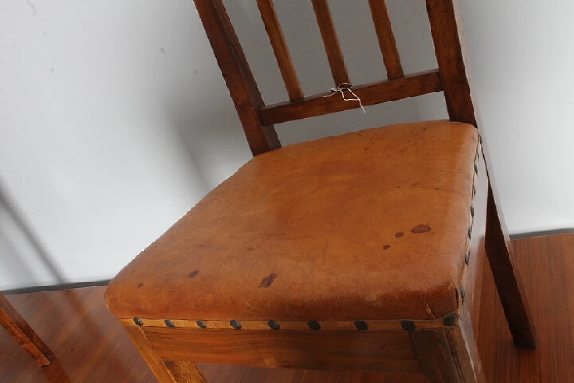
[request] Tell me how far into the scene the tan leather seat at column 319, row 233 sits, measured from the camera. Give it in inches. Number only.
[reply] 38.3
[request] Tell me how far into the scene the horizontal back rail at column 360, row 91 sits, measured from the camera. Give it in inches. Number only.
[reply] 48.4
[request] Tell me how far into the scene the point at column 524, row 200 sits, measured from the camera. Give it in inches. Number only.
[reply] 60.1
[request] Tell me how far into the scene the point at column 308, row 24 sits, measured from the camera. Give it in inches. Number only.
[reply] 56.2
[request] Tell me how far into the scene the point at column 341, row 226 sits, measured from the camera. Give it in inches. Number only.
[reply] 38.2
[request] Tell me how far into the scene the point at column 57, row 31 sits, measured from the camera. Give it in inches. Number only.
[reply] 64.9
